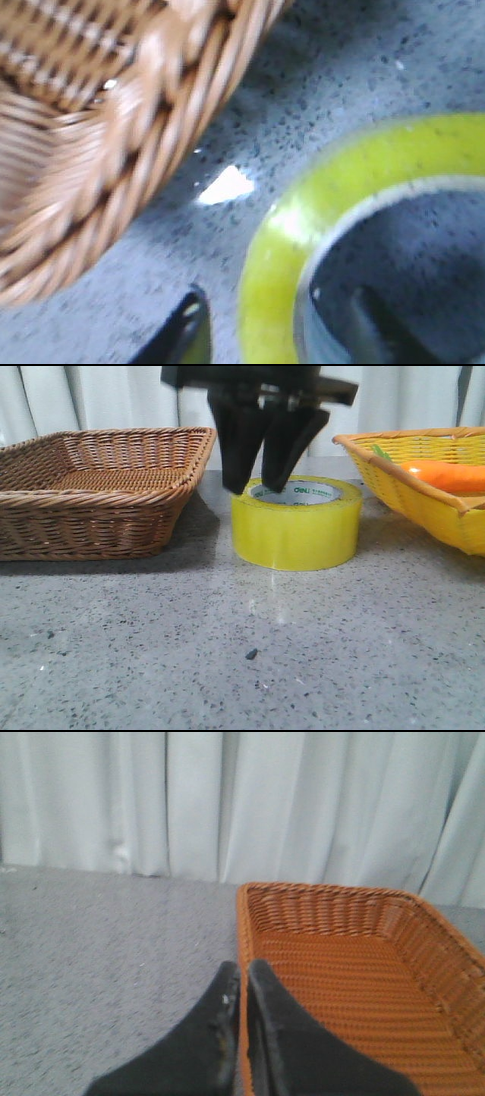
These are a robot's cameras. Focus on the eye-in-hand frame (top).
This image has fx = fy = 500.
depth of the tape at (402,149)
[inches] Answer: 4.7
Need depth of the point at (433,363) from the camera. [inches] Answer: 3.1
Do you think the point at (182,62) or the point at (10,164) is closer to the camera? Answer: point at (182,62)
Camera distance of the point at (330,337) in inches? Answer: 7.0
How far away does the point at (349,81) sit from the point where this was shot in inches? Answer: 6.5
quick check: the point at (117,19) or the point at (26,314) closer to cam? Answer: point at (117,19)
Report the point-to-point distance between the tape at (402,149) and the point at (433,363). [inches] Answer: 2.1
